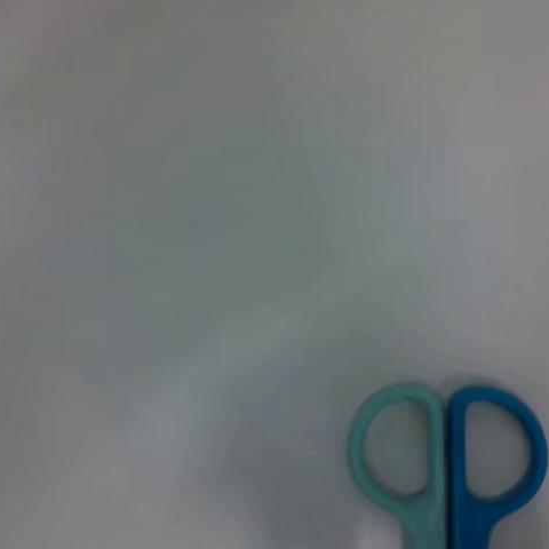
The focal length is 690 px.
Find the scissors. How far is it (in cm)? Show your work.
Position in the image: (440, 517)
Opposite edges: (349, 466), (547, 466)
Size in pixels = 547 - 349 = 198 px
Real size ~ 5.2 cm
Distance = focal length * real size / size in pixels = 690 * 5.2 / 198 = 18.1 cm
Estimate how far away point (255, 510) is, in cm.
19.4
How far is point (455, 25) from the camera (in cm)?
20.6
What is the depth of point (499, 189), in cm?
19.9
